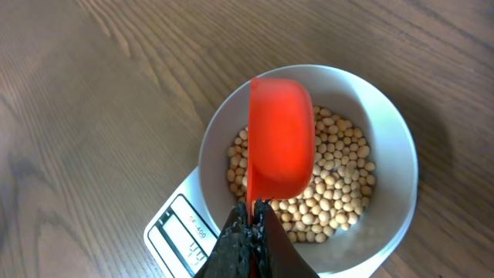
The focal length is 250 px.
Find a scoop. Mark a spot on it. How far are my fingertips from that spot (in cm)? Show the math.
Where the fingertips would meet: at (244, 229), depth ~ 9.5 cm
Scoop: at (282, 137), depth ~ 10.6 cm
Ahead = object depth - fingertip depth = 10.6 - 9.5 = 1.1 cm
Right of the fingertips ~ 1.6 cm
Down from the fingertips ~ -3.5 cm
Total distance = sqrt(ahead**2 + right**2 + down**2) = sqrt(1.1**2 + 1.6**2 + (-3.5)**2) = 4.0 cm
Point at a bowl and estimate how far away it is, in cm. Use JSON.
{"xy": [340, 92], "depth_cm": 15.6}
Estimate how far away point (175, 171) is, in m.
0.260
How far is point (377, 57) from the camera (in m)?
0.228
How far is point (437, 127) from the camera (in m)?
0.197
